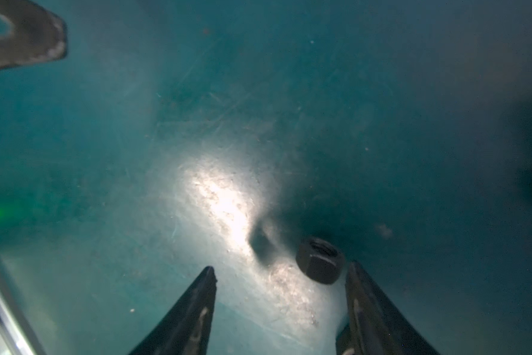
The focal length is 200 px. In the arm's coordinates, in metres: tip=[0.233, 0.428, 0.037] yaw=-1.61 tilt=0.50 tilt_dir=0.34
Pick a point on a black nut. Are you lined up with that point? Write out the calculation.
Black nut: at (319, 258)
Spot straight below the gripper: (280, 262)
Error right in the image ≈ 0.022 m
Error up in the image ≈ 0.012 m
Image right, in the arm's axes = (cos(yaw), sin(yaw)) = (cos(-1.61), sin(-1.61)) = (-0.039, -0.999)
Image up, in the arm's axes = (-sin(yaw), cos(yaw)) = (0.999, -0.039)
Move = error right × image right + error up × image up = 0.022 × (-0.039, -0.999) + 0.012 × (0.999, -0.039) = (0.011, -0.022) m
Goal = tip + move = (0.233, 0.428) + (0.011, -0.022) = (0.244, 0.406) m
Length of the move = √(0.011² + (-0.022)²) = 0.025 m
Lined up (within 0.02 m)? 0.025 ≥ 0.02, so no
